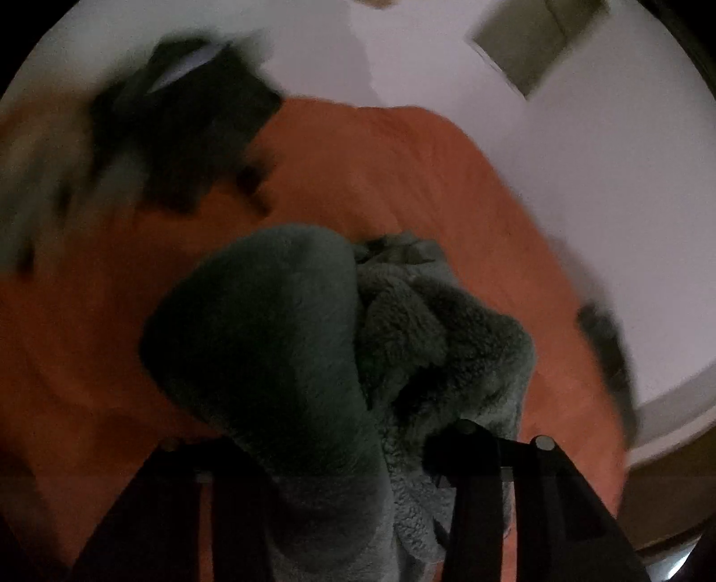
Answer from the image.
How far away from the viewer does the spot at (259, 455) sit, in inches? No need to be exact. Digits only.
3

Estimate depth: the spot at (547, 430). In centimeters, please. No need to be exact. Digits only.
34

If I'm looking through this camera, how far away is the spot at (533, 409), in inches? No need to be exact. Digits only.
13

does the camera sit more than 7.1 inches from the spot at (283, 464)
Nope

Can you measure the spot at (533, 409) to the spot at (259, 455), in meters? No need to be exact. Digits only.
0.43

